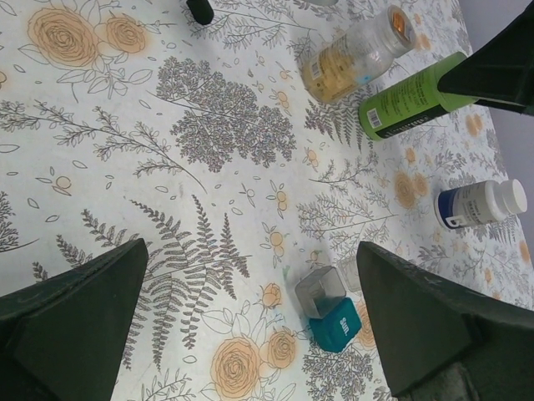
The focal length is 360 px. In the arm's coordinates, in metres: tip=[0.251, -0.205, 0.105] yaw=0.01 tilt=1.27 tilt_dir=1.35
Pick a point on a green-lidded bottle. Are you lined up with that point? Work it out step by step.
Green-lidded bottle: pixel (409, 104)
Where the gripper would land if it went straight down: (158, 272)
Gap right in the image ≈ 0.211 m
Gap up in the image ≈ 0.172 m
Image right, in the arm's axes = (cos(yaw), sin(yaw)) = (cos(0.01), sin(0.01)) = (1.000, 0.010)
Image up, in the arm's axes = (-sin(yaw), cos(yaw)) = (-0.010, 1.000)
Move = gap right * image right + gap up * image up = 0.211 * (1.000, 0.010) + 0.172 * (-0.010, 1.000) = (0.209, 0.174) m
Goal = tip + move = (0.251, -0.205) + (0.209, 0.174) = (0.460, -0.031) m
Distance to move = sqrt(0.209^2 + 0.174^2) = 0.272 m
Lined up (within 0.02 m)? 0.272 >= 0.02, so no
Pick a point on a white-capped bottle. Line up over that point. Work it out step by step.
White-capped bottle: pixel (483, 202)
Where the gripper would land if it went straight down: (158, 272)
Gap right in the image ≈ 0.357 m
Gap up in the image ≈ 0.102 m
Image right, in the arm's axes = (cos(yaw), sin(yaw)) = (cos(0.01), sin(0.01)) = (1.000, 0.010)
Image up, in the arm's axes = (-sin(yaw), cos(yaw)) = (-0.010, 1.000)
Move = gap right * image right + gap up * image up = 0.357 * (1.000, 0.010) + 0.102 * (-0.010, 1.000) = (0.356, 0.106) m
Goal = tip + move = (0.251, -0.205) + (0.356, 0.106) = (0.607, -0.099) m
Distance to move = sqrt(0.356^2 + 0.106^2) = 0.371 m
Lined up to begin with (within 0.02 m)? 0.371 >= 0.02, so no
